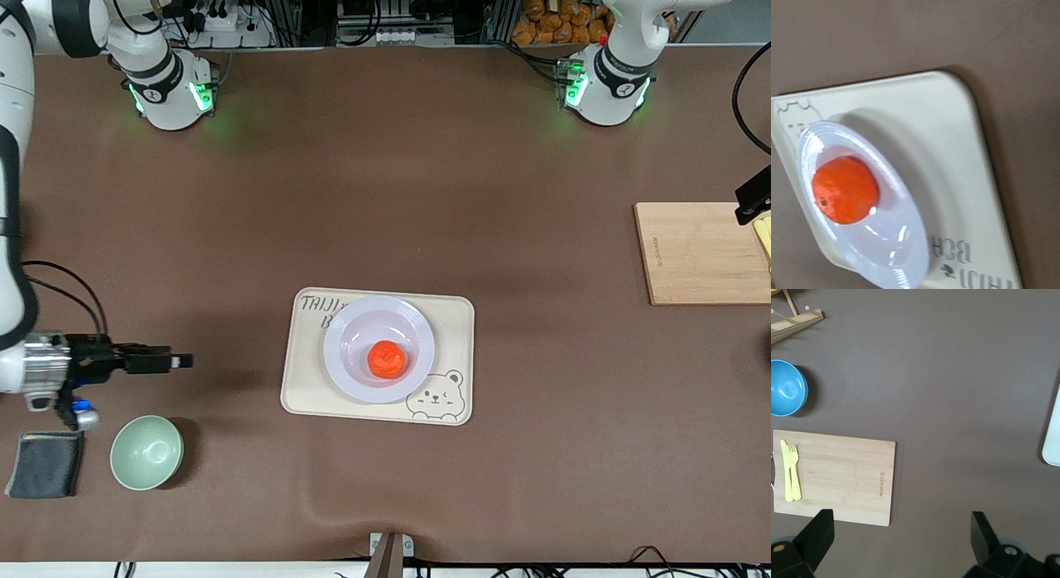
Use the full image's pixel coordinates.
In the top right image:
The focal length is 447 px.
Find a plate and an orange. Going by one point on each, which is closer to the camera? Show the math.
Plate: at (897, 255), depth ≈ 55.1 cm
Orange: at (845, 189), depth ≈ 48.2 cm
Compare the depths: 48.2 < 55.1
Closer: orange
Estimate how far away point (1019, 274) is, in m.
0.432
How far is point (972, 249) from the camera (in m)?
0.462
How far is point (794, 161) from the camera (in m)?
0.637
